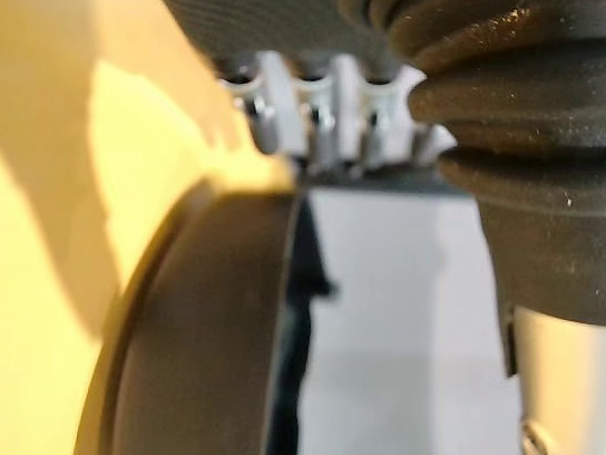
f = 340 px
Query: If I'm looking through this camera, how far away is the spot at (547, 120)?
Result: 0.04 meters
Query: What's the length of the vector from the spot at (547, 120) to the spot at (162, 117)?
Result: 0.10 meters
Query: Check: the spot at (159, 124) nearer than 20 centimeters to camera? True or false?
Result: true
